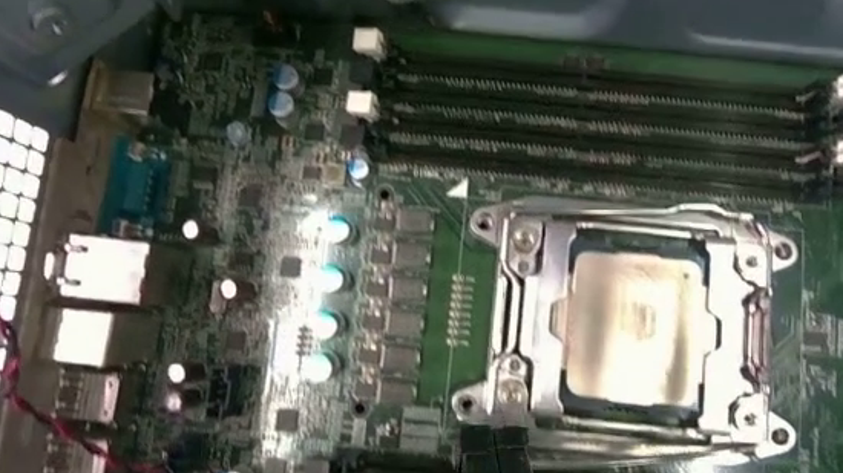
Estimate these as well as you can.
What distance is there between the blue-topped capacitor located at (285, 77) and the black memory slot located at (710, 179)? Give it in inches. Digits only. 5.4
